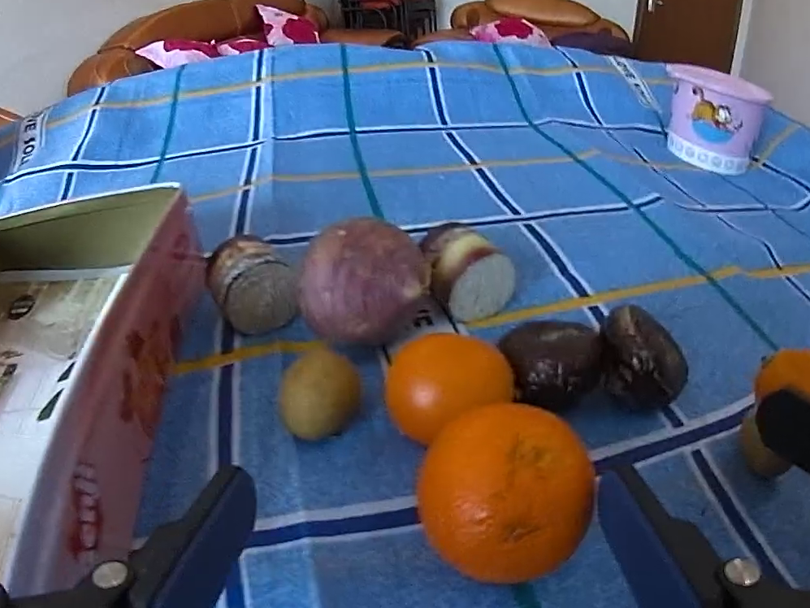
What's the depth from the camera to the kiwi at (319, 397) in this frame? 15 cm
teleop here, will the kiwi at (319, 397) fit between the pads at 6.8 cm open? yep
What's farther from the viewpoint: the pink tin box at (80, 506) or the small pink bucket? the small pink bucket
